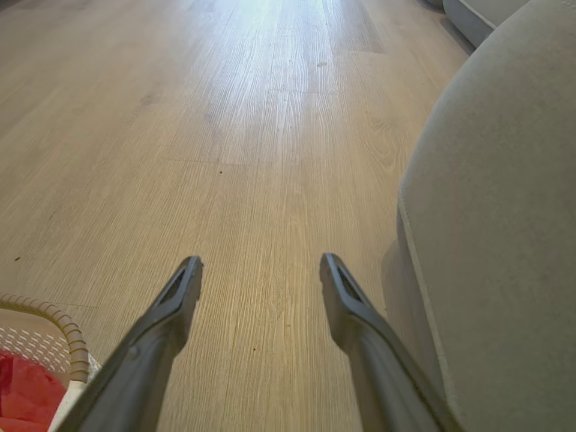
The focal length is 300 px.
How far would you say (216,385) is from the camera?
0.332 metres

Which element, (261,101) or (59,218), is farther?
(261,101)

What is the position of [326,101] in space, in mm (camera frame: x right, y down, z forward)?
(96, -289, 762)

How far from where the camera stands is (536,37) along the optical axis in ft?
0.710

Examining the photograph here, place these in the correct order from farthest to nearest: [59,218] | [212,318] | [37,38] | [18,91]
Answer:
[37,38]
[18,91]
[59,218]
[212,318]

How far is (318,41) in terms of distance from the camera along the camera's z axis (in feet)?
3.341

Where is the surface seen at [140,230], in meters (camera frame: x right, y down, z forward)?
(-0.237, 0.024, 0.456)

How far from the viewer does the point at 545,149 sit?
187mm

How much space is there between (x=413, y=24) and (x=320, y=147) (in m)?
0.910

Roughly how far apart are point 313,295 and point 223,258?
0.141 metres

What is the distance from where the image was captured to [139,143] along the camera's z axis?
0.599 meters

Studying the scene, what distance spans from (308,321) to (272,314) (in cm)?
4.7

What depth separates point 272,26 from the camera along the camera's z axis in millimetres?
1089

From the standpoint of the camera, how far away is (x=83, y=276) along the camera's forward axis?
1.303ft

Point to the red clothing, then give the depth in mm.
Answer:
(6,383), 261 mm

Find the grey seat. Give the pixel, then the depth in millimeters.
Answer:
[522,210], 197 millimeters

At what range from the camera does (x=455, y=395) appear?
236 millimetres

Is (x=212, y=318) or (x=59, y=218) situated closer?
(x=212, y=318)

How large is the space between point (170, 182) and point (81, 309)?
0.254m
